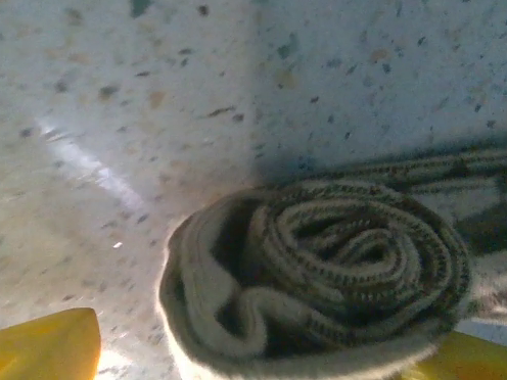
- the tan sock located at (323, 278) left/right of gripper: right
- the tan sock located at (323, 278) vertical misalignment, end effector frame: 2.5 cm up
